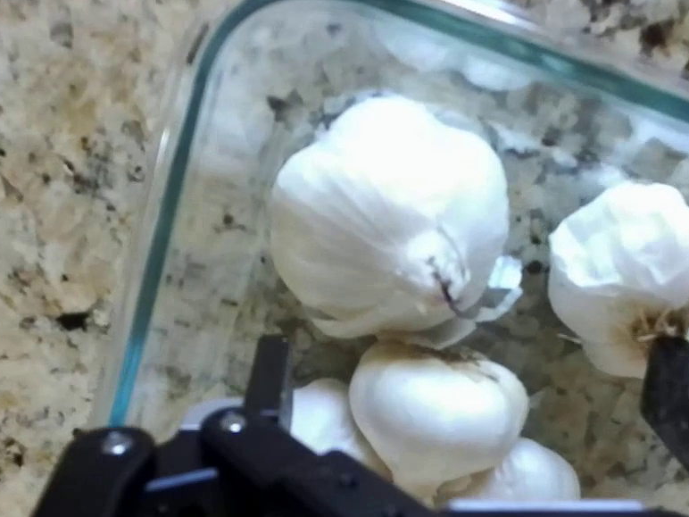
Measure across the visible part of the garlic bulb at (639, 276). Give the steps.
Physical size ~ 5.2 cm
Edge pixels: (620, 375), (658, 184)
Size in the image = sqrt((658 - 620)**2 + (375 - 184)**2) = 195 px
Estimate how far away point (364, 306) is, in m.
0.164
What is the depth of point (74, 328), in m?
0.211
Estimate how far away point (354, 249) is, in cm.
15.5
